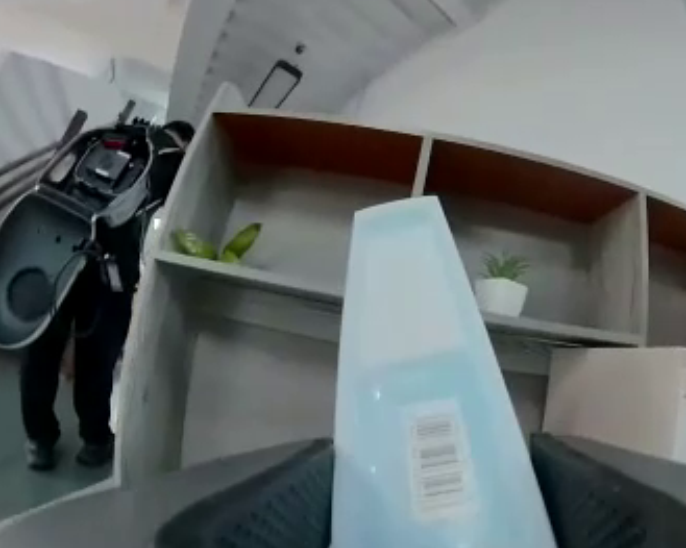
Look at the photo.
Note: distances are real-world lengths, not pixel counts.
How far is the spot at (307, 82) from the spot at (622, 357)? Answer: From the spot at (307, 82) to the spot at (622, 357) it is 110.6 inches.
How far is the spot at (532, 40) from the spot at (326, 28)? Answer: From the spot at (532, 40) to the spot at (326, 28) it is 57.0 inches.
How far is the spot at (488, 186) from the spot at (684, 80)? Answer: From the spot at (488, 186) to the spot at (684, 80) it is 29.7 inches.
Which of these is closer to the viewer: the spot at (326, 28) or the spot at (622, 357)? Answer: Between the spot at (622, 357) and the spot at (326, 28), the nearer to the camera turns out to be the spot at (622, 357).
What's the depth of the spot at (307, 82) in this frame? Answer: The estimated depth of the spot at (307, 82) from the camera is 95.4 inches.
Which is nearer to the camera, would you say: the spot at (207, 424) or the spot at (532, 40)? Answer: Out of the spot at (207, 424) and the spot at (532, 40), closest to the camera is the spot at (207, 424).
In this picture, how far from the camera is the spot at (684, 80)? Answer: In camera coordinates, the spot at (684, 80) has a depth of 17.3 inches.
